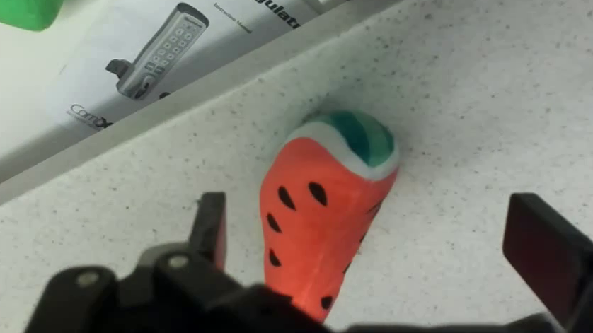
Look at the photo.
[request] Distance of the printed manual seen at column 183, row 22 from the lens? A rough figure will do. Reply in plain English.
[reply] About 38 centimeters.
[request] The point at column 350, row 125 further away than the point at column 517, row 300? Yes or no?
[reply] No
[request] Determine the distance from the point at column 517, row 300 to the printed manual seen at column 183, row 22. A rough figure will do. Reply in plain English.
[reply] Around 29 centimeters, point to point.
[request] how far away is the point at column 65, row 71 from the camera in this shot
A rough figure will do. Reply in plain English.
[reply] 40 centimeters or so.
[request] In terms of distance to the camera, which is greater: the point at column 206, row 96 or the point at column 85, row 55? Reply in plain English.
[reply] I'd go with the point at column 85, row 55.
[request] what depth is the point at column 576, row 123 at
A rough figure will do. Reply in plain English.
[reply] Around 25 centimeters.
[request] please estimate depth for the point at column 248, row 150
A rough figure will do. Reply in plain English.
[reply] That's 26 centimeters.
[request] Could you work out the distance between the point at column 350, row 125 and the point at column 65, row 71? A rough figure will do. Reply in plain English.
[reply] My estimate is 29 centimeters.
